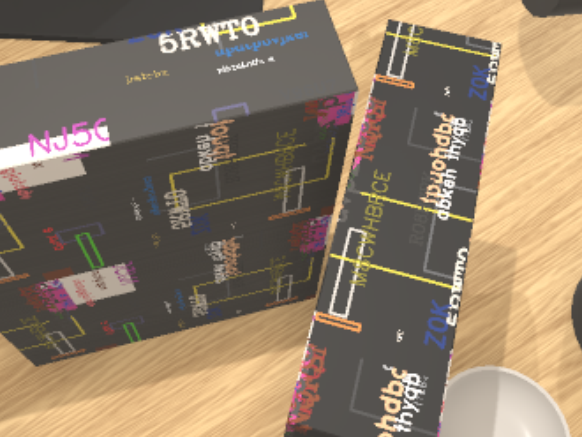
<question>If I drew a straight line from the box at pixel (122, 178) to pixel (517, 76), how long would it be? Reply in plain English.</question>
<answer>0.473m or so.</answer>
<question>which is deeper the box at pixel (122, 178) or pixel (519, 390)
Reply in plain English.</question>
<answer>I'd go with pixel (519, 390).</answer>
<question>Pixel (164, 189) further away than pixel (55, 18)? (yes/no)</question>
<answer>No</answer>
